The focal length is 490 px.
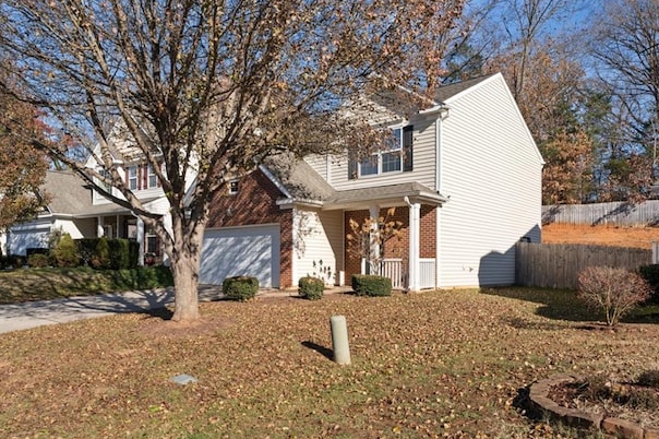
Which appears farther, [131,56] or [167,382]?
[131,56]

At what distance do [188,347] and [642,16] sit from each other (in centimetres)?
3296

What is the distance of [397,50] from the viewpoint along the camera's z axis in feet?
28.5

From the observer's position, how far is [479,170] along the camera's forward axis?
17550mm

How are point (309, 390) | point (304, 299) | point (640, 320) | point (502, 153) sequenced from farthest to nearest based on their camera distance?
point (502, 153) > point (304, 299) > point (640, 320) > point (309, 390)

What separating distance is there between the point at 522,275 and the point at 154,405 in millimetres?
16571

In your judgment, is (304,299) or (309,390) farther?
(304,299)

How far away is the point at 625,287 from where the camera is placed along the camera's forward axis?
884 centimetres

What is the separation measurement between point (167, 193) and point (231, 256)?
9414 mm

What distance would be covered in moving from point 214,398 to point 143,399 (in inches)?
36.5

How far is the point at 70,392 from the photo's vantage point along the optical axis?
6522 millimetres

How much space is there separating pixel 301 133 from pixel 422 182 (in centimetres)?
651

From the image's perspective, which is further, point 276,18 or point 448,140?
point 448,140

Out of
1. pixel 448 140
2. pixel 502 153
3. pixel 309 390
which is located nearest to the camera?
pixel 309 390

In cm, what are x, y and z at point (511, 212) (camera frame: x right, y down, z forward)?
(722, -28, 1962)

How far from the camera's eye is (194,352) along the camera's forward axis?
317 inches

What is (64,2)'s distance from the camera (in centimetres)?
754

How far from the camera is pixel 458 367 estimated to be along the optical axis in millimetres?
6805

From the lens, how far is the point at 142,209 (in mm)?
9880

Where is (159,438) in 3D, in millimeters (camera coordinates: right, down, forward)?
(-1768, 2279, 5076)

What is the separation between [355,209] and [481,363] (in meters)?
10.5

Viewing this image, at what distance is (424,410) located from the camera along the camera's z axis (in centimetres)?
540

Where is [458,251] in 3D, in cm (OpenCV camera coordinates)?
(432, 108, 1645)
